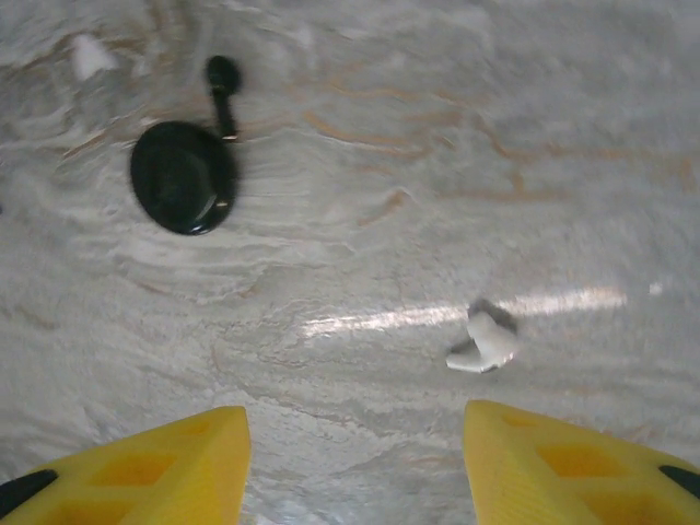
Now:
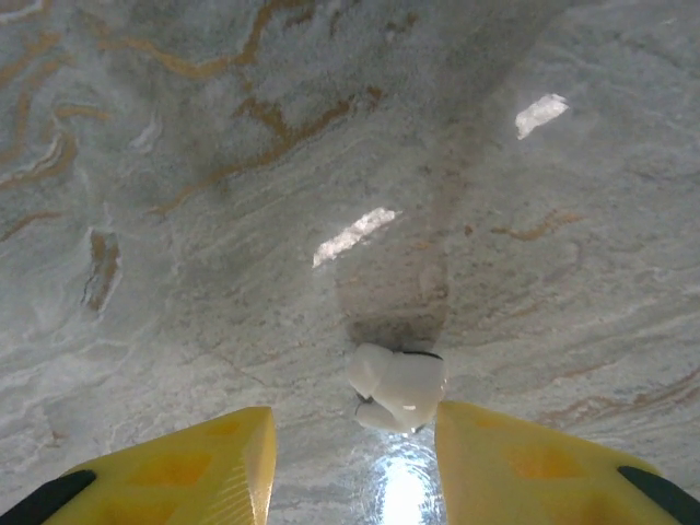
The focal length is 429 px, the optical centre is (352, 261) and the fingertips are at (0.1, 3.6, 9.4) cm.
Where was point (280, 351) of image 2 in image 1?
[432, 297]
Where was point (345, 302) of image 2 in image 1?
[488, 285]
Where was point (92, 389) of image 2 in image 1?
[307, 269]
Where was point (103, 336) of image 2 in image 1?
[348, 241]
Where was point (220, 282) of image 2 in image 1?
[435, 243]
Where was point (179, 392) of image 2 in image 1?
[355, 295]
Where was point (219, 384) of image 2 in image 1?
[381, 301]
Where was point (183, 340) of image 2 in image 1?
[387, 264]
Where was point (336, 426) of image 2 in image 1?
[423, 364]
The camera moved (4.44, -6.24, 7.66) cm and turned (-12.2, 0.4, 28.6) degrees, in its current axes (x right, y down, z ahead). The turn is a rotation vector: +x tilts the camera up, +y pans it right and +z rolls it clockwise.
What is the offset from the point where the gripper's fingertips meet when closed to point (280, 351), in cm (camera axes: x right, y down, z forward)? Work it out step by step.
In image 1: (432, 297)
Lens distortion: small
Without the rotation = (432, 297) rotated by (12.2, -0.4, -28.6) degrees = (415, 166)
Disparity in y = 166 - 351 = -185 px
Pixels from centre = 166 - 261 = -95 px
Depth = (focal length · move down - pixels from centre · move ahead) / disparity = (429 · (-6.24) - (-95) · 7.66) / (-185) = (-2676.96 - (-727.7)) / (-185) = -1949.26 / (-185) = 10.5 cm
Right of the camera = (x - centre x) · depth / focal length = (280 - 352) · 10.5 / 429 = -1.8 cm
Down from the camera = (y - centre y) · depth / focal length = (351 - 261) · 10.5 / 429 = 2.2 cm
Offset = (right, down, depth) - fingertips = (-1.8, 2.2, 10.5) - (0.1, 3.6, 9.4) = (-1.9, -1.4, 1.1) cm
Between the fingers? no
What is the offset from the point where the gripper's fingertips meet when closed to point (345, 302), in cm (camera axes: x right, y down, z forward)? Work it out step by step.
In image 1: (488, 285)
Lens distortion: small
Without the rotation = (488, 285) rotated by (12.2, -0.4, -28.6) degrees = (460, 127)
Disparity in y = 127 - 302 = -175 px
Pixels from centre = 127 - 261 = -134 px
Depth = (focal length · move down - pixels from centre · move ahead) / disparity = (429 · (-6.24) - (-134) · 7.66) / (-175) = (-2676.96 - (-1026.44)) / (-175) = -1650.52 / (-175) = 9.4 cm
Right of the camera = (x - centre x) · depth / focal length = (345 - 352) · 9.4 / 429 = -0.2 cm
Down from the camera = (y - centre y) · depth / focal length = (302 - 261) · 9.4 / 429 = 0.9 cm
Offset = (right, down, depth) - fingertips = (-0.2, 0.9, 9.4) - (0.1, 3.6, 9.4) = (-0.3, -2.7, 0.0) cm
Between the fingers? no
